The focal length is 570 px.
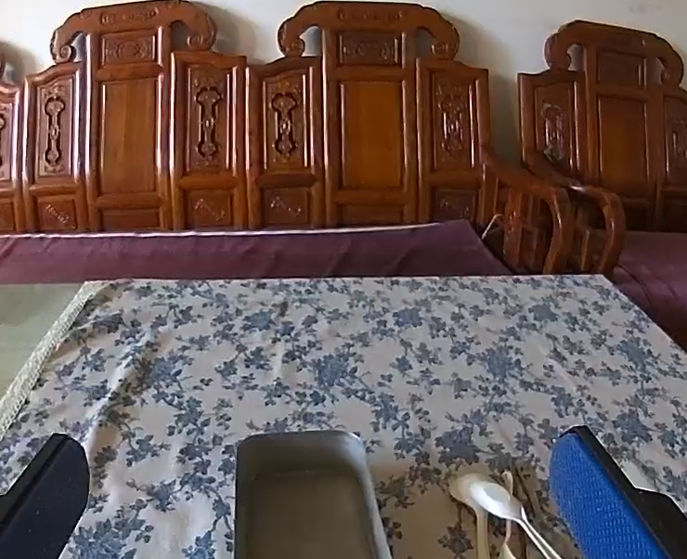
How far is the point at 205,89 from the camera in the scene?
5.091 ft

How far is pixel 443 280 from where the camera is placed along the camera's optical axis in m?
1.023

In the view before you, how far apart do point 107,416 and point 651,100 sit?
5.862ft

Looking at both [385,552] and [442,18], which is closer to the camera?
[385,552]

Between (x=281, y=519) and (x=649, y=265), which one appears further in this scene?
(x=649, y=265)

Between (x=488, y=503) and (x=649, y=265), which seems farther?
(x=649, y=265)

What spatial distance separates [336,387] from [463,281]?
40.7cm

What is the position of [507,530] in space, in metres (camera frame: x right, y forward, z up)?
(0.154, 0.481, -0.233)

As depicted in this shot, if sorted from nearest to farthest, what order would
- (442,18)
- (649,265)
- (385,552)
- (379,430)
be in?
(385,552) < (379,430) < (649,265) < (442,18)

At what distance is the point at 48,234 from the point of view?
5.136 ft

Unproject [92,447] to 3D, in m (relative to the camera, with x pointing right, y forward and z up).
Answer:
(-0.281, 0.579, -0.190)

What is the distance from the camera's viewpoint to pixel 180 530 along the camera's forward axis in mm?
484

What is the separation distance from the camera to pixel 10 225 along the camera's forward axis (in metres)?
1.576

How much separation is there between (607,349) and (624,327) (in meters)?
0.095

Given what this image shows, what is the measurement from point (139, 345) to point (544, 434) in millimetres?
559

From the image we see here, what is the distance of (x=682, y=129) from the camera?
163.1cm

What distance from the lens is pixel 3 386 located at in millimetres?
667

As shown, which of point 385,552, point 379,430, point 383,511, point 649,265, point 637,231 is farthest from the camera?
point 637,231

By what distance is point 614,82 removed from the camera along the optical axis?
1.599 metres

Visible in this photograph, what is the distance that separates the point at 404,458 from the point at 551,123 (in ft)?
4.452

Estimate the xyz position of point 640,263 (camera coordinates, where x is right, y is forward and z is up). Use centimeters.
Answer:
(77.5, 134.9, 4.1)

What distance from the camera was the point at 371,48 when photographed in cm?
155.6

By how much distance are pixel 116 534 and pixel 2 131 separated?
154.2 centimetres
